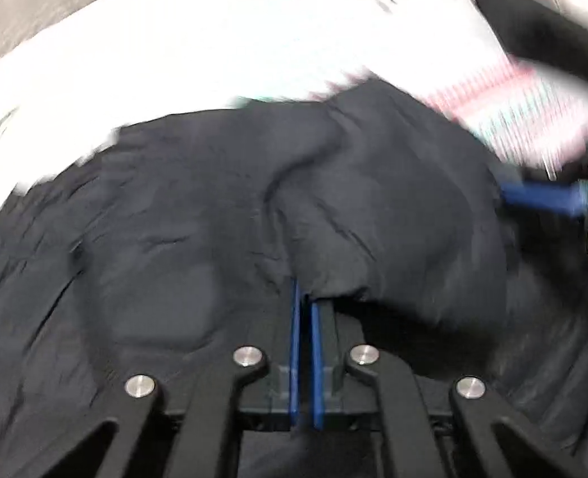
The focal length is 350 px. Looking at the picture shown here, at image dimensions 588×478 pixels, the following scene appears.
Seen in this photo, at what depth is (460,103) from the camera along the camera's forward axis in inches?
12.82

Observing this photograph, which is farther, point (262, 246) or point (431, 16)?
point (431, 16)

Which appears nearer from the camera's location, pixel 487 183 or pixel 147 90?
pixel 487 183

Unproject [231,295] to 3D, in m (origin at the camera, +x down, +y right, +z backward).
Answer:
(0.031, -0.034, -0.183)

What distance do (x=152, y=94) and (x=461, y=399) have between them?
44.0cm

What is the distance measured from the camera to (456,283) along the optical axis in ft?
0.50

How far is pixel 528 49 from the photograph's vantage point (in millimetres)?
356

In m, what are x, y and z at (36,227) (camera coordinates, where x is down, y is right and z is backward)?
(-0.003, -0.208, -0.223)

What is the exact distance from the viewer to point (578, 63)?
0.32 meters

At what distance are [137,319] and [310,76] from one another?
0.33 metres

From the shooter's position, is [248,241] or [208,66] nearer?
[248,241]

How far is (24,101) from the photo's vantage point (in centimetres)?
44.1

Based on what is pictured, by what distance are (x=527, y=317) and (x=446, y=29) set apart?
0.53 metres

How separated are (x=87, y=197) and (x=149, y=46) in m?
0.41

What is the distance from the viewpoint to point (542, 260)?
184 millimetres

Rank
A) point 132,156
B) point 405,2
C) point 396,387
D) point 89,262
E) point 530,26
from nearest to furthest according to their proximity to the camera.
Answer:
1. point 396,387
2. point 89,262
3. point 132,156
4. point 530,26
5. point 405,2

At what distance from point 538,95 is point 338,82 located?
0.890 feet

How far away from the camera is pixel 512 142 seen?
282 millimetres

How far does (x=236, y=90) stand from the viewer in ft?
1.20

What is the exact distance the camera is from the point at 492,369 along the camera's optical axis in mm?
152

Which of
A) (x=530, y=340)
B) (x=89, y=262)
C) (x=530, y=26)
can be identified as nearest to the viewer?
(x=530, y=340)

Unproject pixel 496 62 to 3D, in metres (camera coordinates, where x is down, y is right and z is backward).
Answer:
(-0.251, 0.298, -0.394)
